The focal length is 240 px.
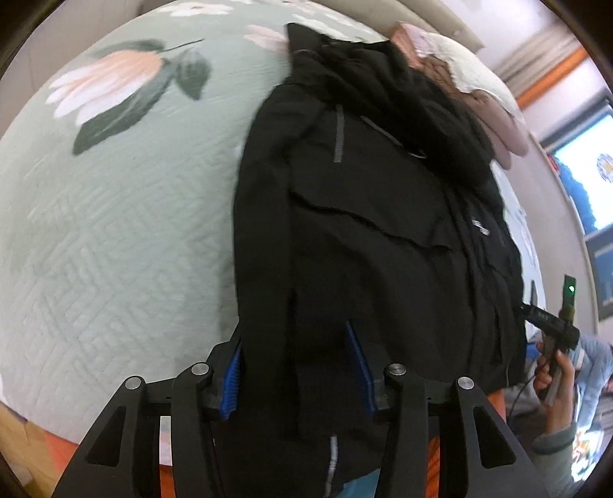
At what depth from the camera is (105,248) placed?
10.6cm

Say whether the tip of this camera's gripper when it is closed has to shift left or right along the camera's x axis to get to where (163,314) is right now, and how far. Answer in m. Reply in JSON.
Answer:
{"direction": "left", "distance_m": 0.077}

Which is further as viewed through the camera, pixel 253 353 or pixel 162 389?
pixel 253 353

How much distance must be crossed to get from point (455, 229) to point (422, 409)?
0.194 m

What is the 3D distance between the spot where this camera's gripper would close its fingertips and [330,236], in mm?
50

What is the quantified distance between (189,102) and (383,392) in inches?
9.99

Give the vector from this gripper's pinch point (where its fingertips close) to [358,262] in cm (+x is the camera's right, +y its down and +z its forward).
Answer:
(3.3, -3.2, 0.6)

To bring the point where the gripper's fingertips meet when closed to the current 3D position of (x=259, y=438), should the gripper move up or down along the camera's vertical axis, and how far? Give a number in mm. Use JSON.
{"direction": "down", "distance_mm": 54}

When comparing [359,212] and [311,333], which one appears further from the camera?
[359,212]

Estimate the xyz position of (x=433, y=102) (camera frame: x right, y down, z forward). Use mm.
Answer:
(153, -183, 200)

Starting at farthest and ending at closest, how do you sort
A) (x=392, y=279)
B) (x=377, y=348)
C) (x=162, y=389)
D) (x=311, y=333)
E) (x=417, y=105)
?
1. (x=417, y=105)
2. (x=392, y=279)
3. (x=311, y=333)
4. (x=377, y=348)
5. (x=162, y=389)

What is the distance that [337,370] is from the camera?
0.368 feet

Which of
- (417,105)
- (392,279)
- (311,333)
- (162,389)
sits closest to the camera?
(162,389)

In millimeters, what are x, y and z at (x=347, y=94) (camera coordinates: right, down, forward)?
(46, -169, 198)

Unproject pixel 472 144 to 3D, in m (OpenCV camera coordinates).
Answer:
(0.185, -0.123, 0.185)

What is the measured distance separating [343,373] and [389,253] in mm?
82

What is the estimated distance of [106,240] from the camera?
0.108m

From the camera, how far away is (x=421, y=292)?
14.9 centimetres

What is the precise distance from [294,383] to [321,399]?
0.055 feet

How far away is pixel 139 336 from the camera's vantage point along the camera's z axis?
102 millimetres

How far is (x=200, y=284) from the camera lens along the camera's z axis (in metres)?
0.127

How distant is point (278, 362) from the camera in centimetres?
10.1

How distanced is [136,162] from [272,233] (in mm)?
119

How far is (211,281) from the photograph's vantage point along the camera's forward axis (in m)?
0.131

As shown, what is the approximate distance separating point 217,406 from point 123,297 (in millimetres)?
90

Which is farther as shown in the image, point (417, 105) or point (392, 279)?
point (417, 105)

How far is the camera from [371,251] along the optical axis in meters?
0.142
